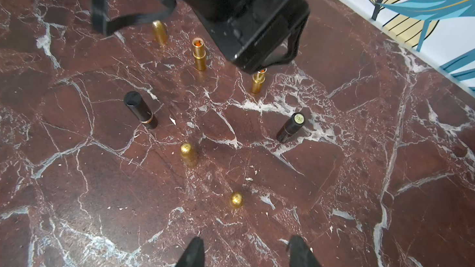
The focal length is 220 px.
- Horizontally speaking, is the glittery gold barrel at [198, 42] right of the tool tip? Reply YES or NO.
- NO
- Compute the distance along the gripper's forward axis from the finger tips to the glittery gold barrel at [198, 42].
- 28.2 cm
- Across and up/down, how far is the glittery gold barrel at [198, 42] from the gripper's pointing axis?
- 7.4 cm to the left, then 4.2 cm up
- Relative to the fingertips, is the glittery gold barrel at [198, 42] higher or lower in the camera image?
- higher
